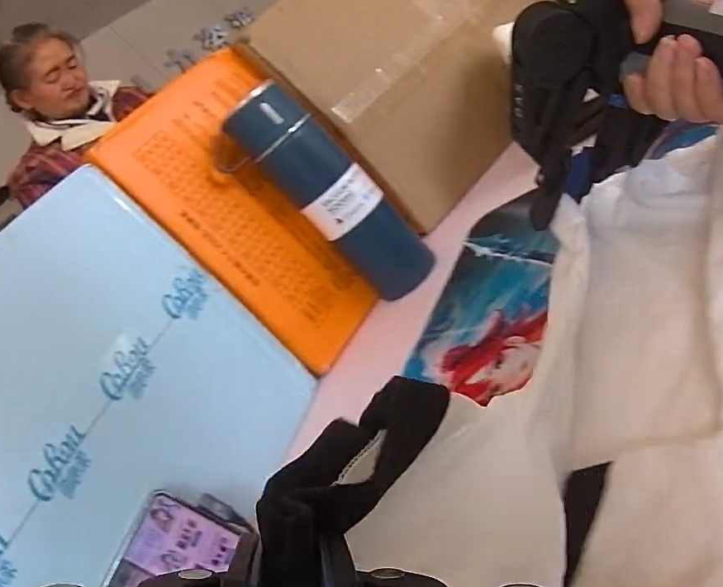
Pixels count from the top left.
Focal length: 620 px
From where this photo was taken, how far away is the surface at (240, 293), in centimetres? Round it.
53 centimetres
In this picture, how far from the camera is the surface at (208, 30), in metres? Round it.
5.14 metres
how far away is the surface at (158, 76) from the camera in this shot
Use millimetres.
4727 millimetres
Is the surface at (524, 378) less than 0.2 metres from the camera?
no
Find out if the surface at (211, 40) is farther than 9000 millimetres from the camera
no
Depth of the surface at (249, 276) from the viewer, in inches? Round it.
21 inches
